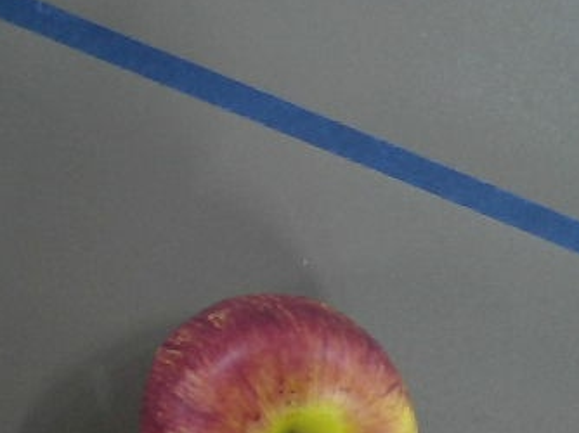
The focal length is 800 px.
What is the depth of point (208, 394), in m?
0.19
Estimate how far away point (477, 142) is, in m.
0.26
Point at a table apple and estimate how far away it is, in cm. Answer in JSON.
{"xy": [285, 406], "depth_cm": 19.3}
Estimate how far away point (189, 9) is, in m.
0.25
